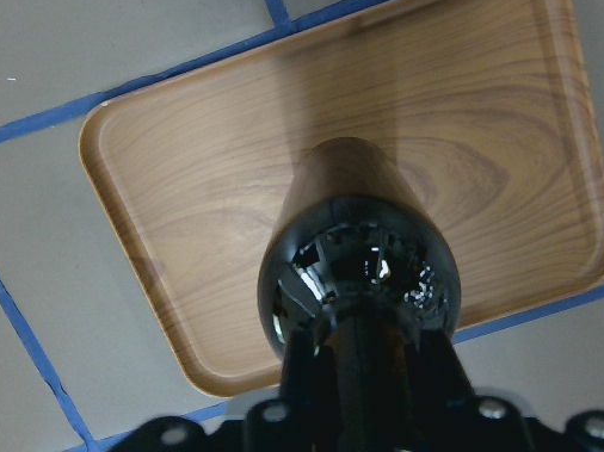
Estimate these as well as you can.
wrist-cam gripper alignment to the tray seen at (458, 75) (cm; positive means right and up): (7, 9)
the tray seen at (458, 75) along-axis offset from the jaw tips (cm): 19
